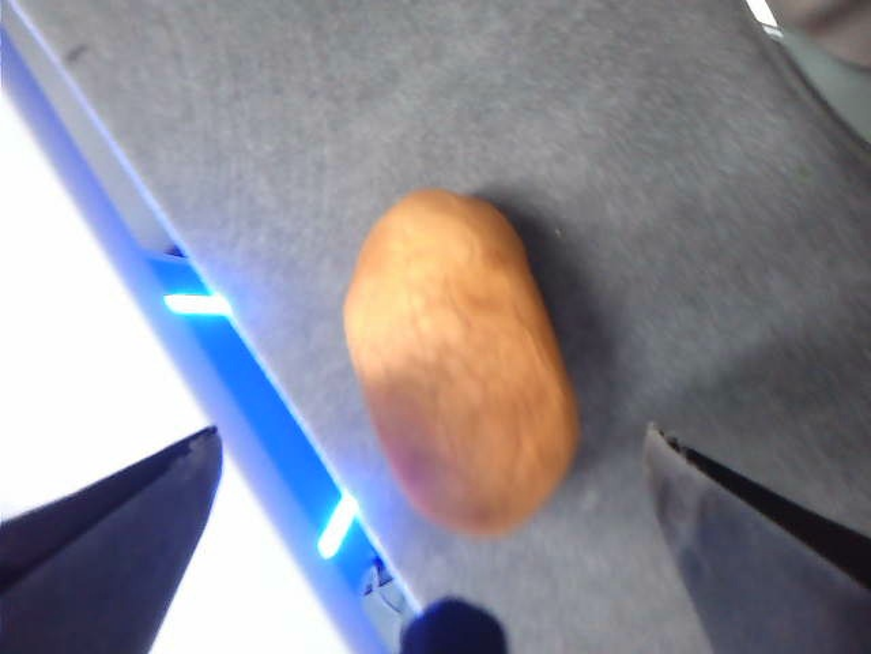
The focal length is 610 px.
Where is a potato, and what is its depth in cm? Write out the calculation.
Location: (457, 361)
Edges: (401, 202), (516, 524)
Size in the image = sqrt((516 - 401)^2 + (524 - 202)^2) = 342 px
True size: about 9.0 cm
Depth = focal length * true size / size in the image = 610 * 9.0 / 342 = 16.1 cm
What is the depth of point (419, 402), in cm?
15.7
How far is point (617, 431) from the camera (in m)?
0.19
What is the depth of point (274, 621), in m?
0.22
